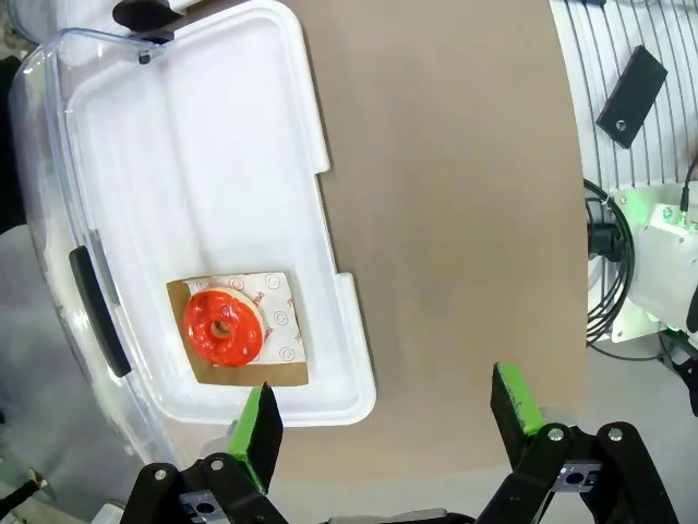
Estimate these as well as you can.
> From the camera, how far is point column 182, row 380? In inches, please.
16.0 inches.
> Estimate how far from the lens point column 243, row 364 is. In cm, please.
38.6 centimetres.
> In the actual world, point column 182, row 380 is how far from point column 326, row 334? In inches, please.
6.8 inches.
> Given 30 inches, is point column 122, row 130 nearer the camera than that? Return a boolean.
True
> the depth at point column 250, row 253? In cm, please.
37.2 centimetres.
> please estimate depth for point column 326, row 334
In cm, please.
39.6 centimetres.
